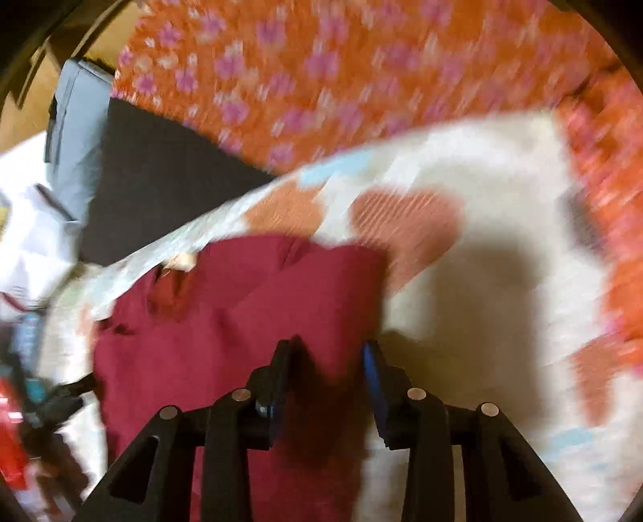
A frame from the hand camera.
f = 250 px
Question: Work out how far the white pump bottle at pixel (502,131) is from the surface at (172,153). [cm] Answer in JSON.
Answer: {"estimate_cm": null}

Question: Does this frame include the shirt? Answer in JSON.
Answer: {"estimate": true}

